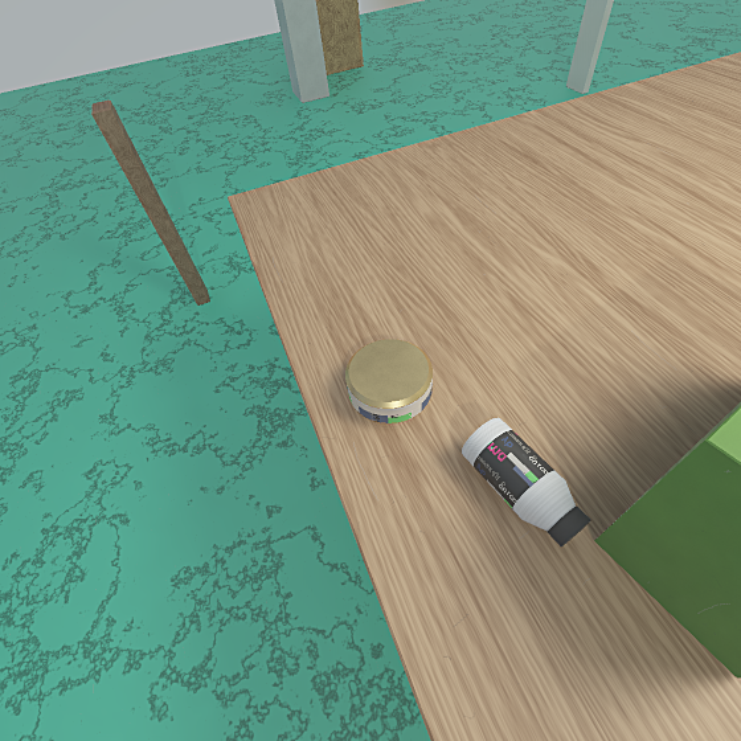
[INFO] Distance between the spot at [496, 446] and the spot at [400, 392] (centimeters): 9.9
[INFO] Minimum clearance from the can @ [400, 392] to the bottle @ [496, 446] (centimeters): 6.0
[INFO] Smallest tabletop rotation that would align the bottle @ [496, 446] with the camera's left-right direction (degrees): 57
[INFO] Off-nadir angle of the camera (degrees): 39
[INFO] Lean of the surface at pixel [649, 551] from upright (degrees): 0
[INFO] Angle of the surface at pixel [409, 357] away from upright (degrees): 90
